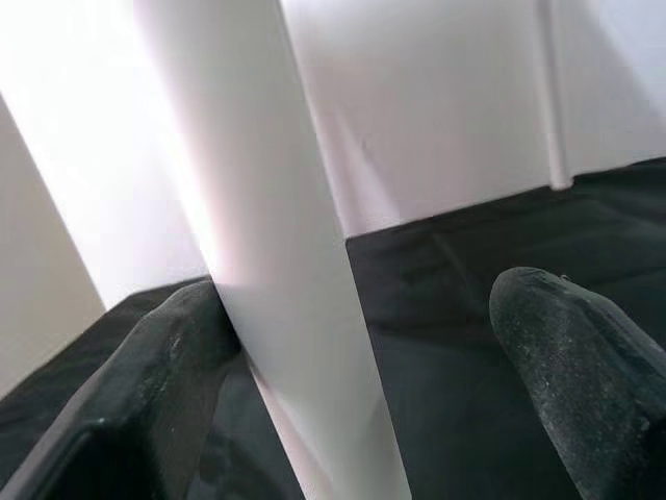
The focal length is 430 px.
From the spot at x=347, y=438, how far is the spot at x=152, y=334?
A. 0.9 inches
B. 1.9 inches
B. 1.9 inches
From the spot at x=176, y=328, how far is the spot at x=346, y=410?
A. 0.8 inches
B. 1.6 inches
B. 1.6 inches
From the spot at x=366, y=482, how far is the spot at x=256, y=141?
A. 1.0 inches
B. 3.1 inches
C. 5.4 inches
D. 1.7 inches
B. 3.1 inches
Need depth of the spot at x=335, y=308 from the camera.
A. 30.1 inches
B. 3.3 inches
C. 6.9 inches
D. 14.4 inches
B. 3.3 inches
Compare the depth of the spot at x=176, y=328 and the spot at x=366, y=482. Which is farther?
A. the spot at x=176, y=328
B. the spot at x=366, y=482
B. the spot at x=366, y=482
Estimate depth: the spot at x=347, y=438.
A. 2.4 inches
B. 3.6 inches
B. 3.6 inches
